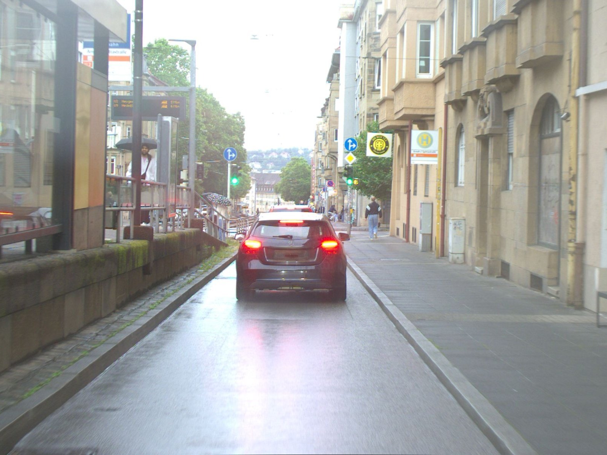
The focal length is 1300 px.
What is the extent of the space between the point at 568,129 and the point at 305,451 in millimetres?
14672

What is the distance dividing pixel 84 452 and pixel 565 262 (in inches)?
551

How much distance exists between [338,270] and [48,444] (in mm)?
11747

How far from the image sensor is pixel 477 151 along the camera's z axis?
33.4 metres

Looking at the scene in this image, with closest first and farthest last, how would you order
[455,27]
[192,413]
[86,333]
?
[192,413], [86,333], [455,27]

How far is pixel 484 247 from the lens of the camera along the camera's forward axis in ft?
99.8

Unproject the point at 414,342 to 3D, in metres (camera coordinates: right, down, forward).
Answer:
(1.27, 1.31, 14.84)

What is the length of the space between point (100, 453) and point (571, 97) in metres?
13.8

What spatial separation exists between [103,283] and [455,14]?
25724 mm

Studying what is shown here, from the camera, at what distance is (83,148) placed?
13.5m

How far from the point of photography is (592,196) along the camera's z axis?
1832cm

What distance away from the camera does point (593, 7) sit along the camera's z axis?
61.4 ft

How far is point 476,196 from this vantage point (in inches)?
1252

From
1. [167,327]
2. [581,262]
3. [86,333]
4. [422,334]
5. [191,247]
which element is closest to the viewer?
[86,333]

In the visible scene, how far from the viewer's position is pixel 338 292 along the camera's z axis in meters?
20.4

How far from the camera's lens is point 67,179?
1350 cm

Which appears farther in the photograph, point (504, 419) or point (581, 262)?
point (581, 262)

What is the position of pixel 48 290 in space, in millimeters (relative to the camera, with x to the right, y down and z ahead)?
(-2180, 534, 11131)

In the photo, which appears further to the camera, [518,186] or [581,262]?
[518,186]

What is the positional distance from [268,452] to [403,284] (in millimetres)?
15920

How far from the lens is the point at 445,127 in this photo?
3988 cm

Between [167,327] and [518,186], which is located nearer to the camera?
[167,327]

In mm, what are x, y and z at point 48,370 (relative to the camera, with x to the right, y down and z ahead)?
(-2127, 1188, 10875)
